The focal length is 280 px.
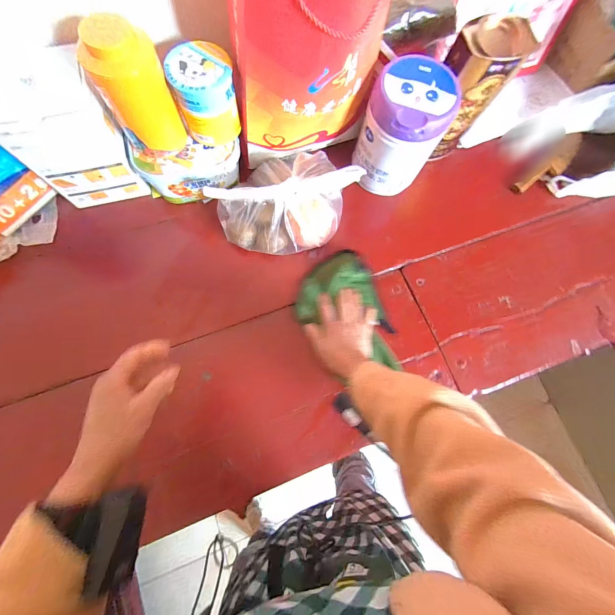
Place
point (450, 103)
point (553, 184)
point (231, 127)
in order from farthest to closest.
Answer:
point (553, 184), point (231, 127), point (450, 103)

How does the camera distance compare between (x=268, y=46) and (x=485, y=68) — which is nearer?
(x=268, y=46)

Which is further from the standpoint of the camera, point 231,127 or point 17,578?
point 231,127

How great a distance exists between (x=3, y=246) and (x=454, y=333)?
2.713 feet

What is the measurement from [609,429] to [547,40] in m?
1.223

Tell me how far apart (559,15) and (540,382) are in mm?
1204

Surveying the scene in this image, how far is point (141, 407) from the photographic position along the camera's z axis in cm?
29.1

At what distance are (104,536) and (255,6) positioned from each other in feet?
1.753

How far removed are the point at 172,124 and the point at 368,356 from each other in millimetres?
493

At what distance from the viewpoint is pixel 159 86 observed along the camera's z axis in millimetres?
395

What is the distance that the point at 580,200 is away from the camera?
24.34 inches

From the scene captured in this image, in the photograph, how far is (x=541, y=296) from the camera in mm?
545

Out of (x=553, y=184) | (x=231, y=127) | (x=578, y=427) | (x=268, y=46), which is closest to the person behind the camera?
(x=268, y=46)

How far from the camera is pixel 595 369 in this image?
0.996 m

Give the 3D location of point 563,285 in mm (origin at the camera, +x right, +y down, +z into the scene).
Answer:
(499, -43, 551)

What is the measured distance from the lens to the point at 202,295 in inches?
20.86

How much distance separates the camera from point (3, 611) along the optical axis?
0.199 meters

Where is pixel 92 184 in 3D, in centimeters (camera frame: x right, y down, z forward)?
(-38.1, -21.8, 50.2)

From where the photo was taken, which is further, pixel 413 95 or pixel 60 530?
pixel 413 95

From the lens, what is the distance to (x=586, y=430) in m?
1.090

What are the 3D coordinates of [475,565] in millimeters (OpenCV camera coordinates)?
(117, 180, 197)

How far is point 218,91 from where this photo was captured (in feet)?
1.332

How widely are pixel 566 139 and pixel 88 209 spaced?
1.017 meters
